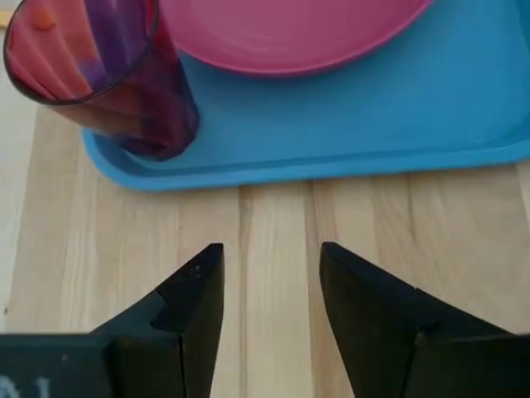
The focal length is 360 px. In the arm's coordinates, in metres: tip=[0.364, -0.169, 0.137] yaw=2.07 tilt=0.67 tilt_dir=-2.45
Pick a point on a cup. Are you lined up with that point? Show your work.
Cup: pixel (99, 72)
Spot straight below the gripper: (288, 293)
Error right in the image ~ -0.123 m
Error up in the image ~ 0.148 m
Image right, in the arm's axes = (cos(yaw), sin(yaw)) = (cos(2.07), sin(2.07)) = (-0.479, 0.878)
Image up, in the arm's axes = (-sin(yaw), cos(yaw)) = (-0.878, -0.479)
Move = error right * image right + error up * image up = -0.123 * (-0.479, 0.878) + 0.148 * (-0.878, -0.479) = (-0.071, -0.179) m
Target = tip + move = (0.364, -0.169) + (-0.071, -0.179) = (0.293, -0.348) m
Distance to move = sqrt((-0.071)**2 + (-0.179)**2) = 0.193 m
Lined up (within 0.02 m)? 0.193 >= 0.02, so no
